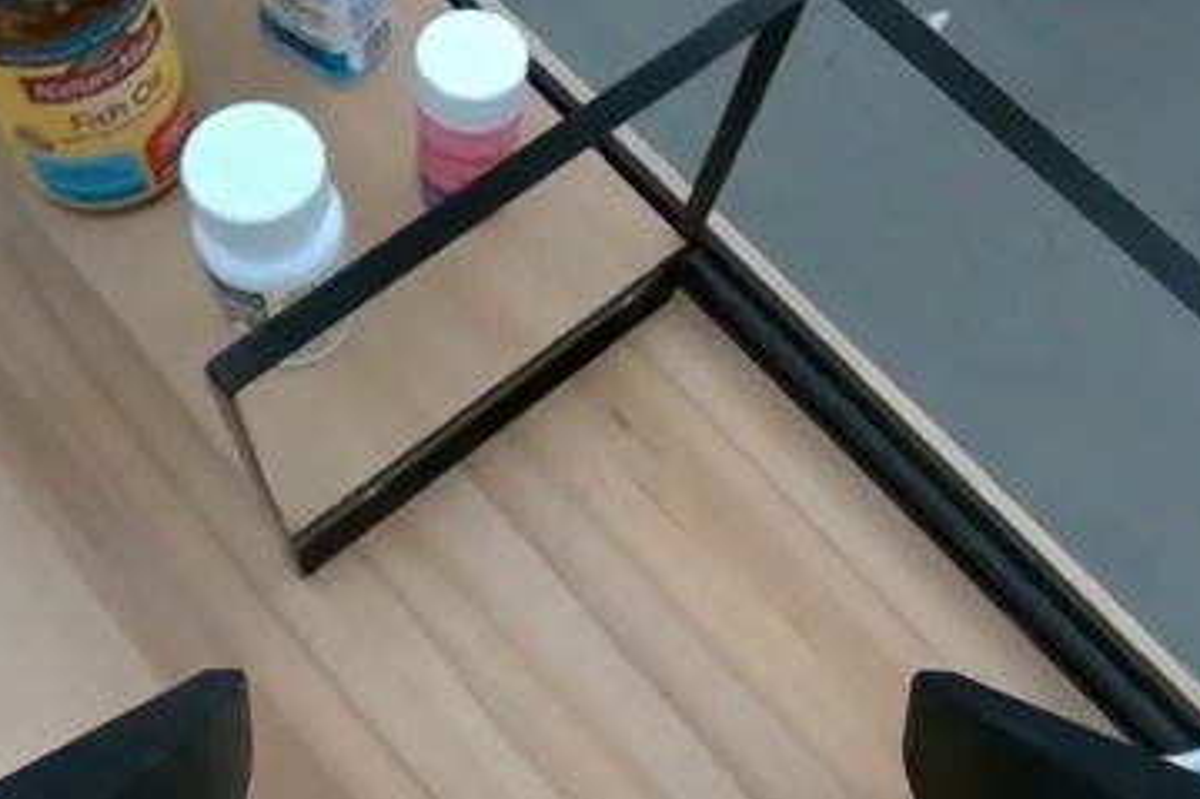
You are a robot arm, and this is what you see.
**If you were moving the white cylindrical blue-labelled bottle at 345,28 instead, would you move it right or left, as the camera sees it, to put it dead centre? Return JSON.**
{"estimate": "right"}

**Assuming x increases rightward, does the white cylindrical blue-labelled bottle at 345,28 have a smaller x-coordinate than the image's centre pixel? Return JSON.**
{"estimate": "yes"}

